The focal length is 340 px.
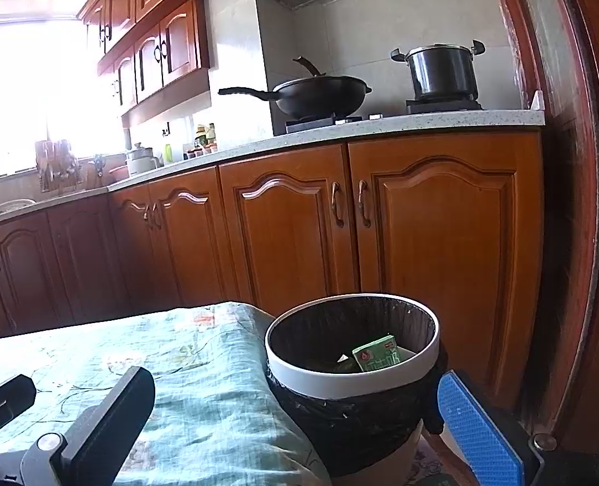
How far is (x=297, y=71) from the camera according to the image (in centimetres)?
130.8

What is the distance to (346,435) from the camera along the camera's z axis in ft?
0.90

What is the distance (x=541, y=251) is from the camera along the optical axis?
55.7cm

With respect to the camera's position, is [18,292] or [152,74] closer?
[18,292]

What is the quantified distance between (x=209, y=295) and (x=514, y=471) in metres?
1.20

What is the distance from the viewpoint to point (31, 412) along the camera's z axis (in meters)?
0.27

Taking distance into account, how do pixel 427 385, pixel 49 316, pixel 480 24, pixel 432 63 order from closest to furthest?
pixel 427 385
pixel 432 63
pixel 480 24
pixel 49 316

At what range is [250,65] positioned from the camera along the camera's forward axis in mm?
1161

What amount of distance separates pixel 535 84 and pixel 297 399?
3.836ft

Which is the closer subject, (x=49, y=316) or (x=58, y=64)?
(x=49, y=316)

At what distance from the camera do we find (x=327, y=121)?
37.03 inches

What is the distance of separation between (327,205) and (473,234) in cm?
34.9

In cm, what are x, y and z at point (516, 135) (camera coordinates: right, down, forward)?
(41.1, -21.4, 52.8)

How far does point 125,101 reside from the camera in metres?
1.66

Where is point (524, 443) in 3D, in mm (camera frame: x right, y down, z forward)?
(61, 52, 64)

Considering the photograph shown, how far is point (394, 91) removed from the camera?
1.17 meters

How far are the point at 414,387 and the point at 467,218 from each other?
1.533 feet

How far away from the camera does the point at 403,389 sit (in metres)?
0.28

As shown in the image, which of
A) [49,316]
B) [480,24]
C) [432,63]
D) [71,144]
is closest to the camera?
[432,63]

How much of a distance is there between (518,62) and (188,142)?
163.2 centimetres

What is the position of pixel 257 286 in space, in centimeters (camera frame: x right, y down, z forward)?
(-12.8, 13.2, 103.2)

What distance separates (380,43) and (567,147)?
0.83 meters

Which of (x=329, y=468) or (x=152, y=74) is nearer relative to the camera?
(x=329, y=468)
